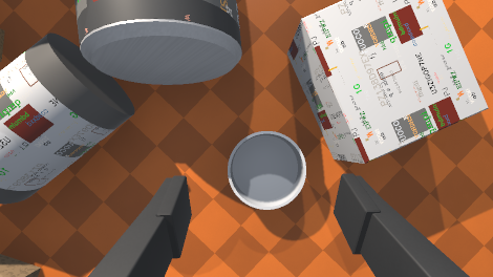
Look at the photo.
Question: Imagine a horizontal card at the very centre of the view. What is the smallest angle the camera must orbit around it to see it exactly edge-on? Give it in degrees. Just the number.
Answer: 88

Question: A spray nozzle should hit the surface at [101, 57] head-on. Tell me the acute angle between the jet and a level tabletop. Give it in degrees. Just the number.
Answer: 0

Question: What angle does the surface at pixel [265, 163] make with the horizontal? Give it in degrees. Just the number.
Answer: 0

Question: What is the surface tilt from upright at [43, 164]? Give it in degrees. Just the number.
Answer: 23

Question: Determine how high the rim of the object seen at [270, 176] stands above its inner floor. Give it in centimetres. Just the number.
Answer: 2

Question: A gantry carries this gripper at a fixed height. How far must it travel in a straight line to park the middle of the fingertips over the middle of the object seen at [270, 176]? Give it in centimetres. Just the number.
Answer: 1

